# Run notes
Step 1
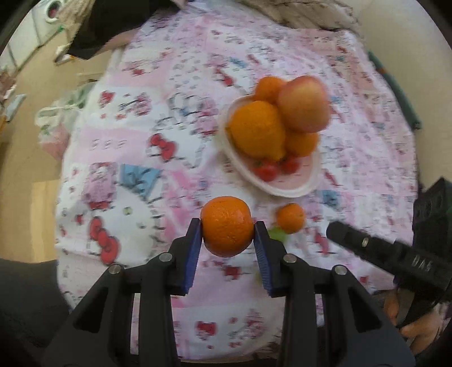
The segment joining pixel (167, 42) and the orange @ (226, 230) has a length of 42 centimeters.
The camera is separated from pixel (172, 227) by 19 centimeters.
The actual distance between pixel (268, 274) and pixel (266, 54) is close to 54 centimeters.
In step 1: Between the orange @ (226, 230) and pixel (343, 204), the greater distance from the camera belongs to pixel (343, 204).
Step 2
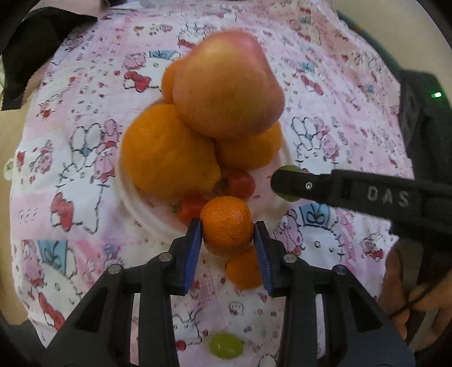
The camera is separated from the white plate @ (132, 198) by 14 centimeters.
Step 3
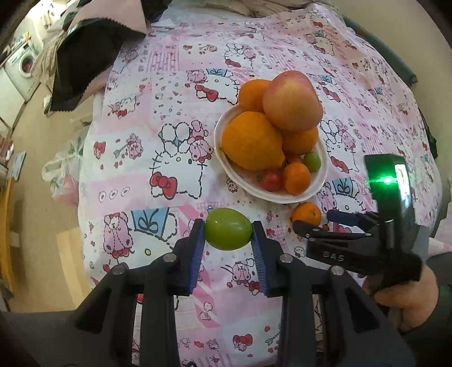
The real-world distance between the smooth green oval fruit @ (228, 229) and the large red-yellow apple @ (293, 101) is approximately 15 centimeters.
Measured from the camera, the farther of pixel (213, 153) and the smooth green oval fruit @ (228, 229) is pixel (213, 153).
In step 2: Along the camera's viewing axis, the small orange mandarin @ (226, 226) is 11 centimeters out.
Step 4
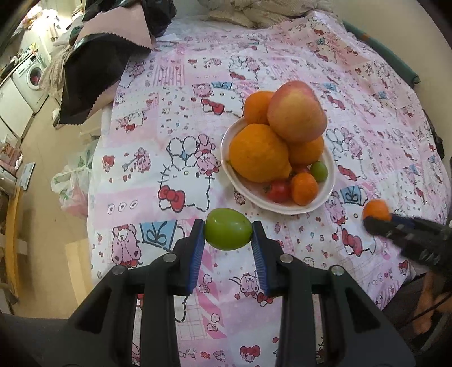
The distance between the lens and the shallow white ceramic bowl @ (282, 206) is 23 centimeters.
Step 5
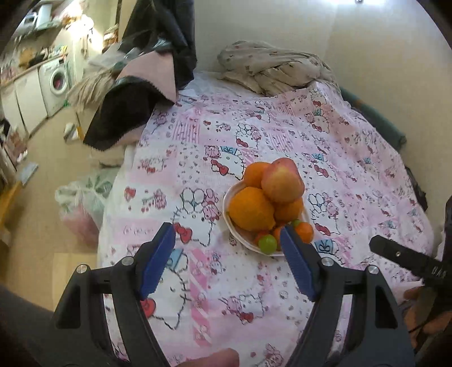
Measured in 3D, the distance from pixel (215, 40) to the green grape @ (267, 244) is 158 centimeters.
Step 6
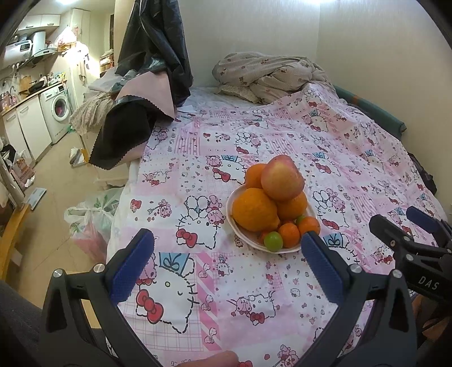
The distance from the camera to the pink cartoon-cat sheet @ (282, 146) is 60 centimeters.
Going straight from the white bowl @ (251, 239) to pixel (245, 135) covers 43 centimeters.
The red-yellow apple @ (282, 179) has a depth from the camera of 28 centimeters.
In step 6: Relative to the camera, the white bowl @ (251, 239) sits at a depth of 31 centimeters.
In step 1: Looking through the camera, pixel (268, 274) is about 7 centimeters away.
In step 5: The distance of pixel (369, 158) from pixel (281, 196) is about 67 centimeters.
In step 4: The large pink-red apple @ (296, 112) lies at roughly 17 centimeters from the camera.
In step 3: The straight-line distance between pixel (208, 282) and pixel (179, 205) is 11 centimeters.
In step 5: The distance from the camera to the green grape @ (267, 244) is 28 centimeters.
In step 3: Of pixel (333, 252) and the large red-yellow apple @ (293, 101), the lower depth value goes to pixel (333, 252).
